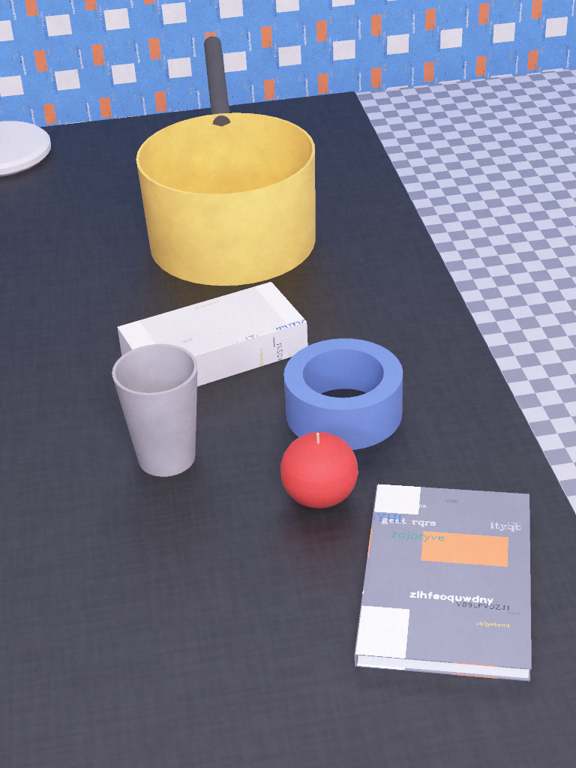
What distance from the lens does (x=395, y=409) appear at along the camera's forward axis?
1.157 meters

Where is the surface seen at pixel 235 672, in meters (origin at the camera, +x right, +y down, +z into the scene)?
(-0.040, 0.220, 0.951)

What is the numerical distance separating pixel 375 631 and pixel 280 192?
55.2 centimetres

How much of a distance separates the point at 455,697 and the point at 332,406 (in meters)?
0.307

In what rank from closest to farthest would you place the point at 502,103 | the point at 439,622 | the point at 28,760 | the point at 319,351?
the point at 28,760 → the point at 439,622 → the point at 319,351 → the point at 502,103

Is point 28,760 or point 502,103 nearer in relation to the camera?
point 28,760

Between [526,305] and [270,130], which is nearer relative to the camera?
[270,130]

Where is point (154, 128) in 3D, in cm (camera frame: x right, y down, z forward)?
(-18.4, -35.0, 171.0)

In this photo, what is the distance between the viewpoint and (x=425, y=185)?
130.03 inches

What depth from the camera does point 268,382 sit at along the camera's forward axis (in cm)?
124.1

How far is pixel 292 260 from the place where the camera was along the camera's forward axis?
55.09 inches

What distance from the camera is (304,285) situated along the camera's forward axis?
137.9 cm

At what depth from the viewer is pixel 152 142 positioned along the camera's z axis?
1.433 meters

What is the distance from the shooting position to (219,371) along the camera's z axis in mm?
1241

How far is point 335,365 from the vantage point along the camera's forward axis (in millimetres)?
1209

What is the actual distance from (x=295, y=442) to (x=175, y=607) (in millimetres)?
177

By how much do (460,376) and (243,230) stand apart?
0.956ft

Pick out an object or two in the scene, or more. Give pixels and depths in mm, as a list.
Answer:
- pot [228, 164]: 1507 mm
